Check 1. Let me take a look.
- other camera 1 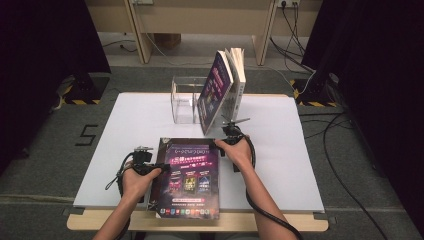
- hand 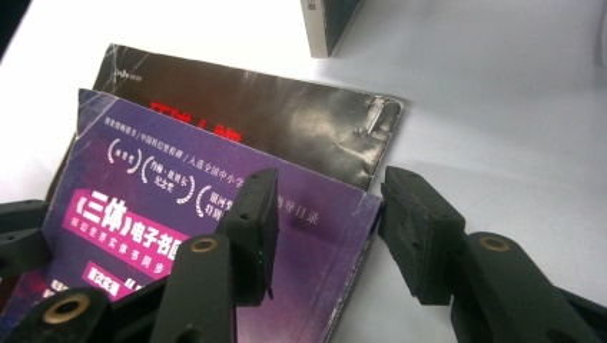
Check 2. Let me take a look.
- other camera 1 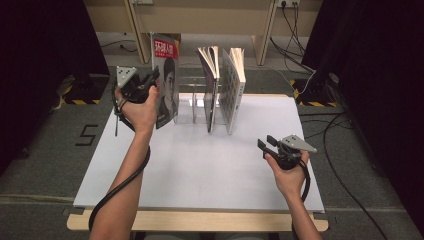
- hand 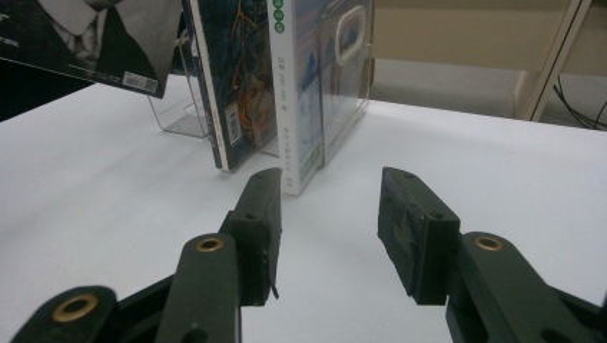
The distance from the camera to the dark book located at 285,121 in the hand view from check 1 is 5 inches.
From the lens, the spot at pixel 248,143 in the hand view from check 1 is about 6 inches away.
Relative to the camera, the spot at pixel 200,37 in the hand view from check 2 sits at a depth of 9 inches.
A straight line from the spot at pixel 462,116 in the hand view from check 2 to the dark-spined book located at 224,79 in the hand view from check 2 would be 11 inches long.
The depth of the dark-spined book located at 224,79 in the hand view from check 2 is 11 inches.
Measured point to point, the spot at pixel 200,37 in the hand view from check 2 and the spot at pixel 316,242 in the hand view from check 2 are 7 inches apart.
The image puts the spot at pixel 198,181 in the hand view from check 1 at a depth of 6 inches.
